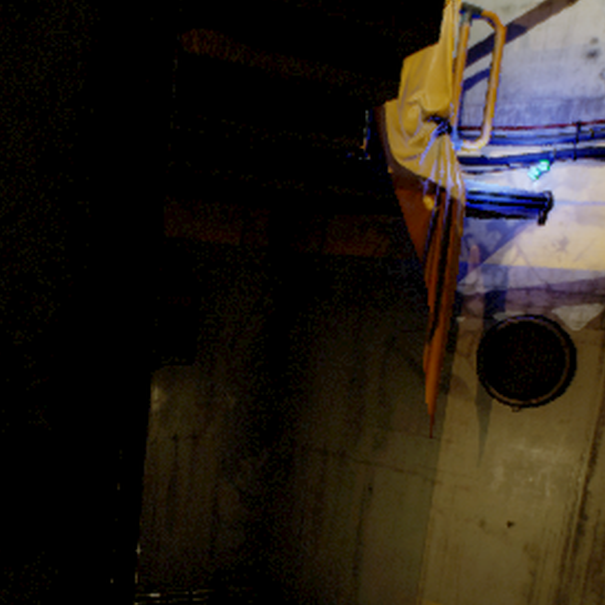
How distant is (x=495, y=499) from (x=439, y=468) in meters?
0.58

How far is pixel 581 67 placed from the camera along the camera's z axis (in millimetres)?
6577

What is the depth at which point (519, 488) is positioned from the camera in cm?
653

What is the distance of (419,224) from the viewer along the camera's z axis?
5.97 m

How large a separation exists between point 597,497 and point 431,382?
1.81m

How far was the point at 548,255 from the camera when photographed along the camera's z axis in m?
6.58

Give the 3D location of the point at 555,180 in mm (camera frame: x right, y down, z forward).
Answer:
(2130, -952, 6604)

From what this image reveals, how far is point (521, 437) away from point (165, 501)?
3.66 meters

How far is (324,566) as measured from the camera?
24.3 feet

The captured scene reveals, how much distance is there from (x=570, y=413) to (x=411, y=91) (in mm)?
3036

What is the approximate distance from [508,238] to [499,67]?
141 cm

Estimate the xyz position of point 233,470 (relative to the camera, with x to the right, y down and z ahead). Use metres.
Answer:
(-0.78, 1.92, 7.65)

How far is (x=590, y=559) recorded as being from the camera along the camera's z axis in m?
6.21

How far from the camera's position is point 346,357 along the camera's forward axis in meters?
7.44

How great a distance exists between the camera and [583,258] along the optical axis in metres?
6.44

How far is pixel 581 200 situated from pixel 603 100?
80 cm

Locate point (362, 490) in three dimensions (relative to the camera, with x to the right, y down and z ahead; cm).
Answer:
(61, 202, 726)

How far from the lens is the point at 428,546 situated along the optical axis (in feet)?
22.6
